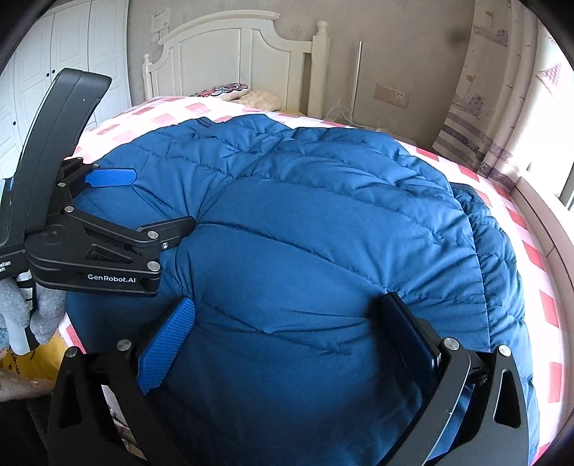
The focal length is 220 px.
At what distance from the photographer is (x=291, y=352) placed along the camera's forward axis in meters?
0.092

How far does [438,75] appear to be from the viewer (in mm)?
667

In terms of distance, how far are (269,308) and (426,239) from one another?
10.6cm

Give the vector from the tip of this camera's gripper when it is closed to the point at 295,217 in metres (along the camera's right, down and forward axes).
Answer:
(0.003, -0.049, 0.003)

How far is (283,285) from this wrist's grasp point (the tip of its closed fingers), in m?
0.024

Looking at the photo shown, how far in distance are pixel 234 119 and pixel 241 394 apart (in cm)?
30.4

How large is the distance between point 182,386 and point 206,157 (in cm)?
18.9

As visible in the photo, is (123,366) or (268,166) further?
(268,166)

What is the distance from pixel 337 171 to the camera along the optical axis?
0.517 feet

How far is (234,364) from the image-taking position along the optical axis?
88mm

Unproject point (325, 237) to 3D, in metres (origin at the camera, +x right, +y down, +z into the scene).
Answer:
(0.021, -0.001, 0.123)

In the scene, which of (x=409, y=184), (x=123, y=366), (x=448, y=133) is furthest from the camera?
(x=448, y=133)

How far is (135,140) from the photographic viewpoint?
243 mm

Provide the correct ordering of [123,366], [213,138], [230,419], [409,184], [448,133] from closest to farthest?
1. [123,366]
2. [230,419]
3. [409,184]
4. [213,138]
5. [448,133]

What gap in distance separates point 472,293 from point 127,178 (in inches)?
12.03

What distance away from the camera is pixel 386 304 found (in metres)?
0.098

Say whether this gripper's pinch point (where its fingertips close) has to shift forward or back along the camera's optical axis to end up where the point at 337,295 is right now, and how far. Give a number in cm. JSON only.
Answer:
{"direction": "back", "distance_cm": 2.1}

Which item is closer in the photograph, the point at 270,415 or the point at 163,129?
the point at 270,415

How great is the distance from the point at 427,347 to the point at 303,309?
61 mm

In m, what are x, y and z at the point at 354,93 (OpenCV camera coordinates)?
(0.336, -0.739, 0.917)

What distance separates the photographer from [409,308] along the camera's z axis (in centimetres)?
10.6

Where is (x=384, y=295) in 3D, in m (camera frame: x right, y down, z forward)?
(0.049, 0.029, 0.103)

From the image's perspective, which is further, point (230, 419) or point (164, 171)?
point (164, 171)

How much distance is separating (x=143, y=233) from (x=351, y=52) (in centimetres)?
121.3

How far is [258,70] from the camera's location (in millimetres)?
986

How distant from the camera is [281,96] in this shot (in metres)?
1.059

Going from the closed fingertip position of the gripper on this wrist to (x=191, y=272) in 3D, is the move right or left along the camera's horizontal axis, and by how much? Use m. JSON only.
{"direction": "left", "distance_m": 0.058}
